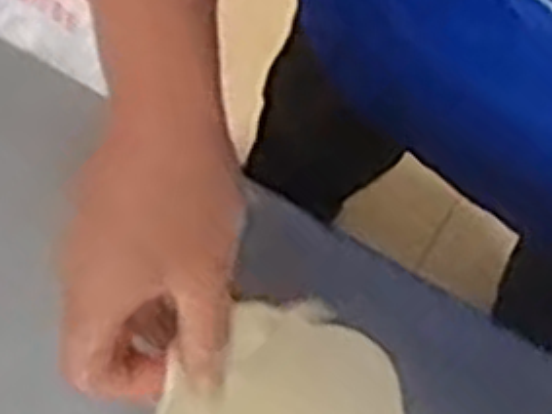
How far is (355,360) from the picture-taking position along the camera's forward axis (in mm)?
562

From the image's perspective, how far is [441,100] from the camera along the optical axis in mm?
649

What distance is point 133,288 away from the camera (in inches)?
17.58

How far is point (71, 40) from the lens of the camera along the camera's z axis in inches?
47.85

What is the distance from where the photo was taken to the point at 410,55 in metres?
0.618

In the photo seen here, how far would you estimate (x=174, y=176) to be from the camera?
44.6cm

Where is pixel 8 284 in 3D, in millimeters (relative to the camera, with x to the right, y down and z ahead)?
(-127, 37, 576)

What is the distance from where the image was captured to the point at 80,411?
56.6cm

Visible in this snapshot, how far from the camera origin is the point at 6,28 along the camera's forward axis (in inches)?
45.33

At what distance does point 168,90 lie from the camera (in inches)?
17.38
